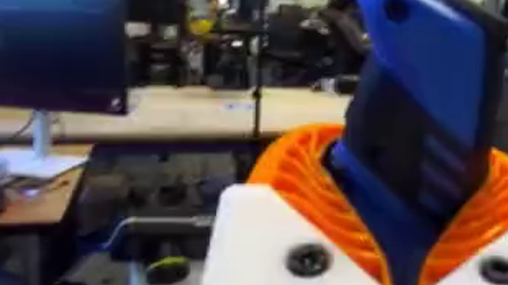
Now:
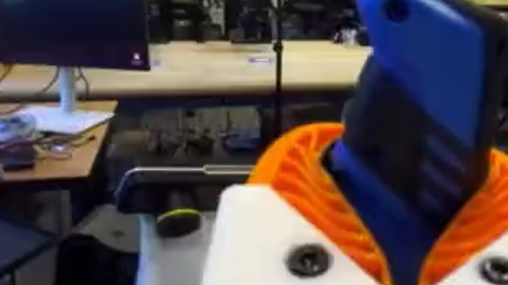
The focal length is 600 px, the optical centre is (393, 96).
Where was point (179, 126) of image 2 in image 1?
[153, 172]
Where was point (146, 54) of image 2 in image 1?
[124, 99]
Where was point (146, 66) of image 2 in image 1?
[123, 110]
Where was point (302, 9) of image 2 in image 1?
[281, 56]
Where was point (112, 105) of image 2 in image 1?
[87, 149]
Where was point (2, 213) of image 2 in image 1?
out of view
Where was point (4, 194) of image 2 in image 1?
out of view
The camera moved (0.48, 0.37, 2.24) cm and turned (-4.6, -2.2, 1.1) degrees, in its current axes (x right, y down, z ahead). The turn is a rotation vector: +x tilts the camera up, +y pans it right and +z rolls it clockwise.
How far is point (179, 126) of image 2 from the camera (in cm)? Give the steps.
Same point in image 1: (153, 172)
Lens distortion: small
With the camera's turn undone = (153, 172) rotated by (4.6, 2.2, -1.1) degrees = (182, 127)
Disparity in x = 182 - 179 = 3 px, too small to triangulate
Depth by eye ≈ 297.6 cm
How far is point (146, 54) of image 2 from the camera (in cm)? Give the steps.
Same point in image 1: (124, 99)
Lens distortion: small
With the camera's turn undone = (124, 99) rotated by (4.6, 2.2, -1.1) degrees = (150, 56)
Disparity in x = 150 - 146 = 4 px, too small to triangulate
Depth by eye ≈ 151.8 cm
